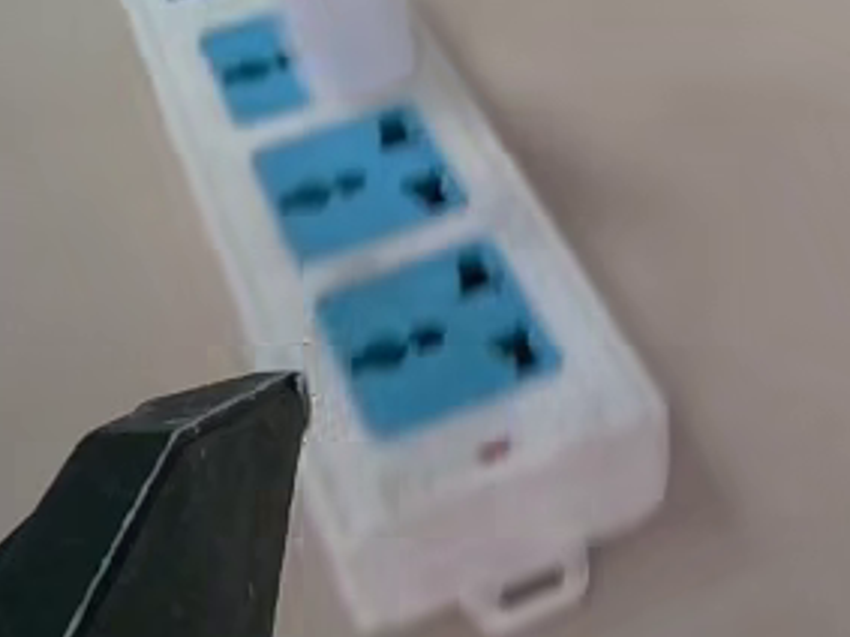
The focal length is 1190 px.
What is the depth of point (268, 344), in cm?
19.3
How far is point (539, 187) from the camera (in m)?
0.242
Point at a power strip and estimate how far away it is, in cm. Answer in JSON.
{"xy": [488, 416], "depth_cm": 18.2}
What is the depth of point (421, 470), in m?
0.176
